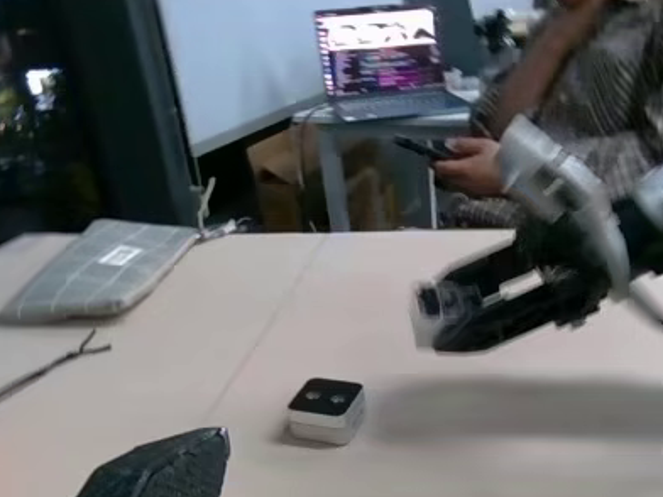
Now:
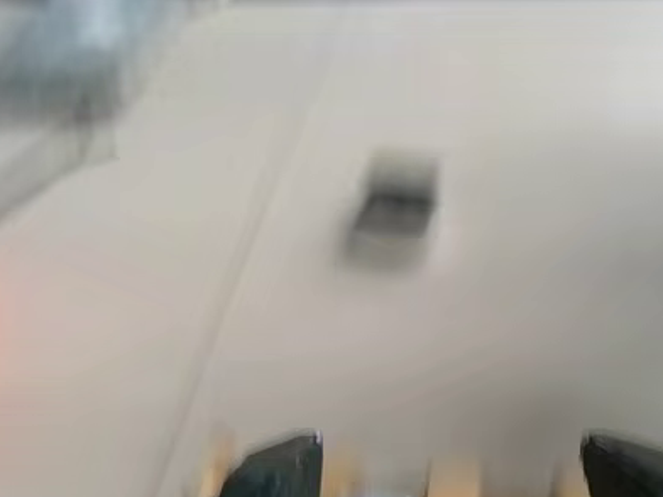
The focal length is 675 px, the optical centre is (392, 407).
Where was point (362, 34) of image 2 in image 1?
[334, 262]
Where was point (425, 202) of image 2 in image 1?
[349, 391]
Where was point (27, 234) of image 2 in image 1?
[18, 411]
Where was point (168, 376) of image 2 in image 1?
out of view
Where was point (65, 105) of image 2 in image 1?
[77, 312]
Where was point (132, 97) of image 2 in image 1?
[134, 307]
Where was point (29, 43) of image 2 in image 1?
[58, 265]
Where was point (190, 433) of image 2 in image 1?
out of view
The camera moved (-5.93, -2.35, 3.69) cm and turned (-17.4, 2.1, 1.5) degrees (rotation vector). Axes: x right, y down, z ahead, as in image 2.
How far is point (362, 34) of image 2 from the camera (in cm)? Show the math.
In image 1: (334, 262)
Lens distortion: small
With the camera's turn undone = (334, 262) rotated by (17.4, -2.1, -1.5) degrees = (293, 26)
Disparity in x = 293 - 362 = -69 px
Pixels from centre = 293 - 392 = -99 px
Depth = (focal length * move right - pixels from centre * move ahead) / disparity = (675 * (-5.93) - (-99) * 3.69) / (-69) = (-4002.75 - (-365.31)) / (-69) = -3637.44 / (-69) = 52.7 cm
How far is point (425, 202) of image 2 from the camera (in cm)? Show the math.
In image 1: (349, 391)
Lens distortion: small
With the camera's turn undone = (349, 391) rotated by (17.4, -2.1, -1.5) degrees = (318, 179)
Disparity in x = 318 - 425 = -107 px
Pixels from centre = 318 - 392 = -74 px
Depth = (focal length * move right - pixels from centre * move ahead) / disparity = (675 * (-5.93) - (-74) * 3.69) / (-107) = (-4002.75 - (-273.06)) / (-107) = -3729.69 / (-107) = 34.9 cm
